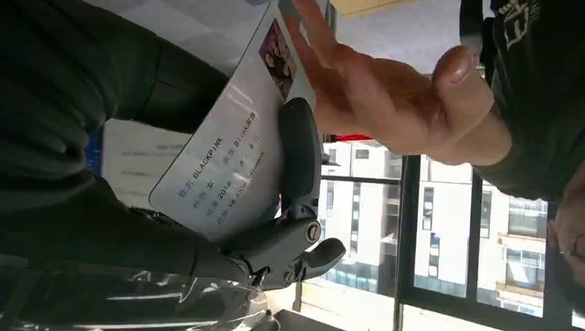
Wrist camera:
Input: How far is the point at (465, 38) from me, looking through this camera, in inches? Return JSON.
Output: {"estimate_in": 32.6}
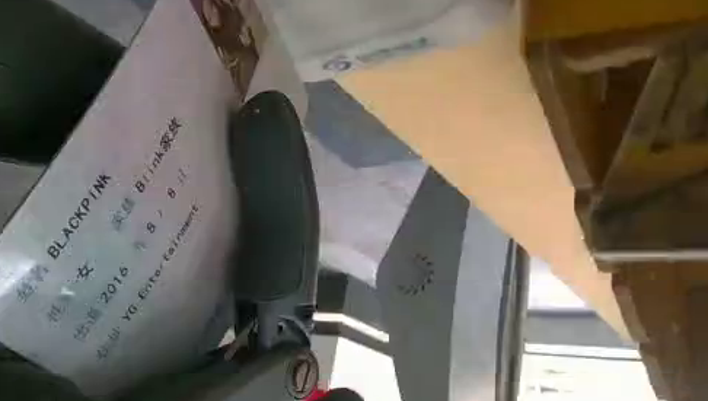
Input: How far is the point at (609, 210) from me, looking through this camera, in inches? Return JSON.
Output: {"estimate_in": 3.2}
